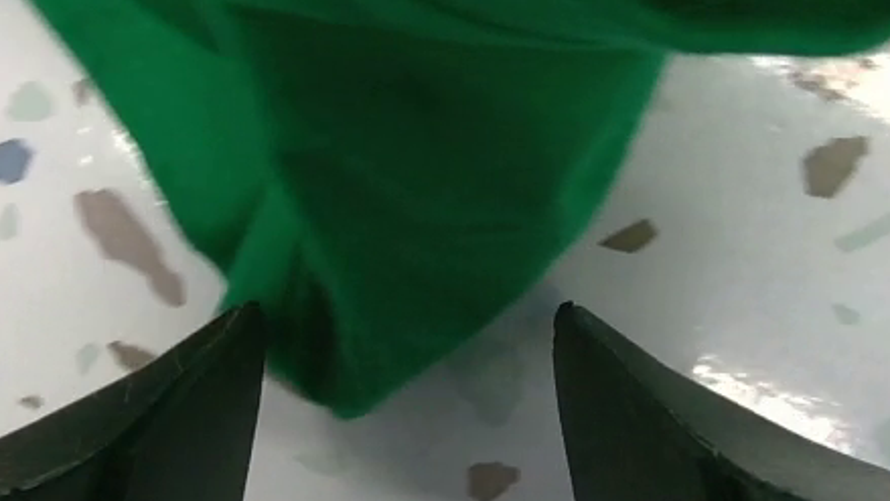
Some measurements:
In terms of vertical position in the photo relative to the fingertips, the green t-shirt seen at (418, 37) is further up.
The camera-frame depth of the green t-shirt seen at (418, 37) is 5 inches.
